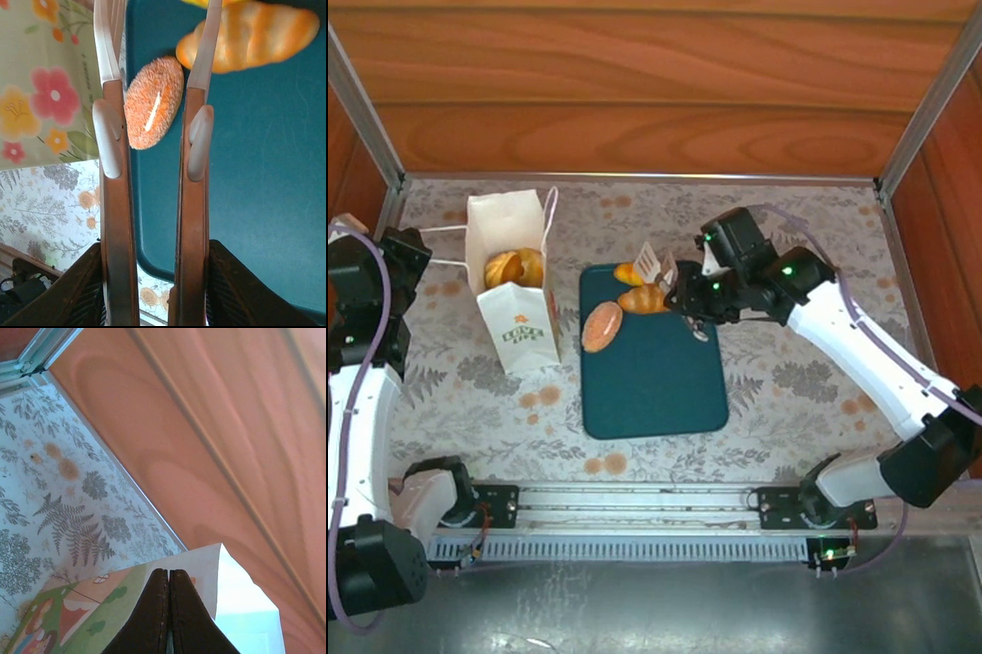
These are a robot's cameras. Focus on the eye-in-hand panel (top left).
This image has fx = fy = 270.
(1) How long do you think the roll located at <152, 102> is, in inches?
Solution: 4.5 inches
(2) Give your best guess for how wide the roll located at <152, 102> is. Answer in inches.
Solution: 2.4 inches
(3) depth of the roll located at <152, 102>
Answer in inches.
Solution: 11.2 inches
